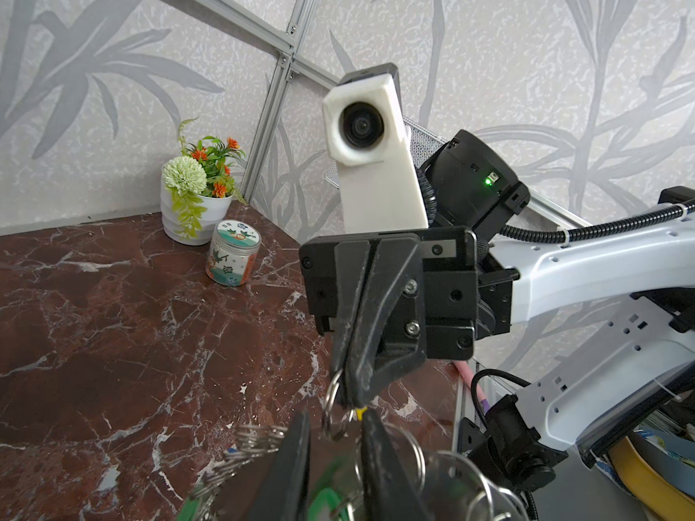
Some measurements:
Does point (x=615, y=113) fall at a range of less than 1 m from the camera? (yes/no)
Yes
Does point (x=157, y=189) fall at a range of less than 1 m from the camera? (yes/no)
Yes
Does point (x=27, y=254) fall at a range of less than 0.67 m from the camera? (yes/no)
Yes
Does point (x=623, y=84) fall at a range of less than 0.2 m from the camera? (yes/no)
No
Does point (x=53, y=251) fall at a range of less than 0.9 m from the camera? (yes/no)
Yes
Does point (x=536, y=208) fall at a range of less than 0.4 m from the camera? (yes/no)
No
